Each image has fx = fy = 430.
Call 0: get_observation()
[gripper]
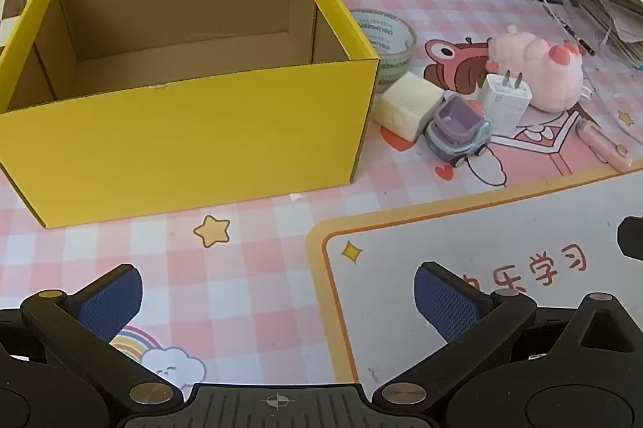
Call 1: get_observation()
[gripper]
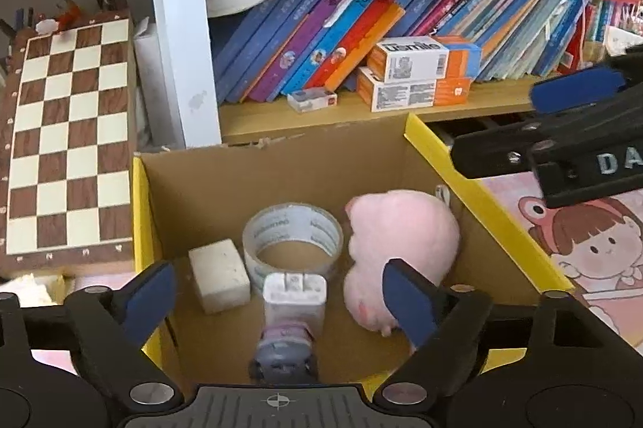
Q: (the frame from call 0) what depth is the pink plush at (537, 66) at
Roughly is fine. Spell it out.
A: Fourteen inches.
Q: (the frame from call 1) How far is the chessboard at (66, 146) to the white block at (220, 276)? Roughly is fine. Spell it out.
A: Eight inches.
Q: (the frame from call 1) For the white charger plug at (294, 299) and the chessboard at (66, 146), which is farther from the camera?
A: The chessboard.
